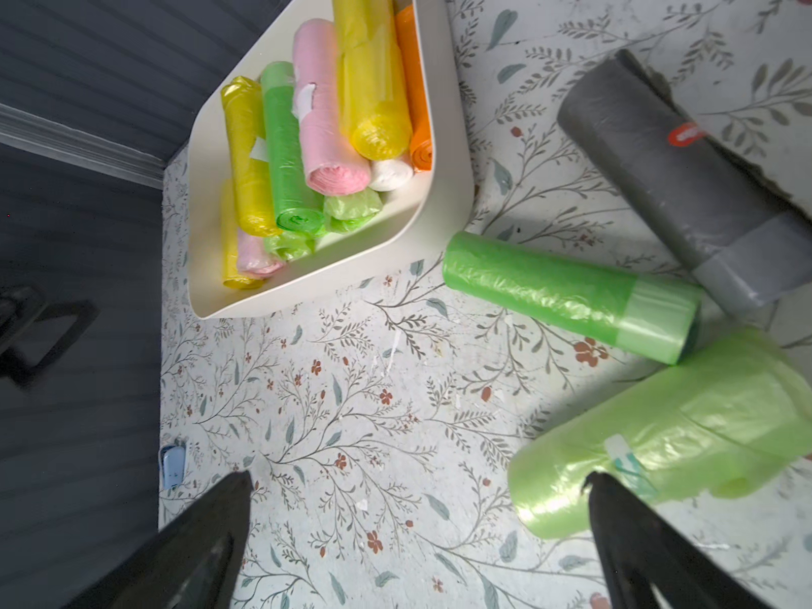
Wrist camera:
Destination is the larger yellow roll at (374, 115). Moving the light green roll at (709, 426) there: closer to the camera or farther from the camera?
farther

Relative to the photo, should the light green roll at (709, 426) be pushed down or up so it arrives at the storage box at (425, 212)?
up

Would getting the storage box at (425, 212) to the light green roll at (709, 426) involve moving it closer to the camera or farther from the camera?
closer

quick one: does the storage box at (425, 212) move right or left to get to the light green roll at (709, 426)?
right

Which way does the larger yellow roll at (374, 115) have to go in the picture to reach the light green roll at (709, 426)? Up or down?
down

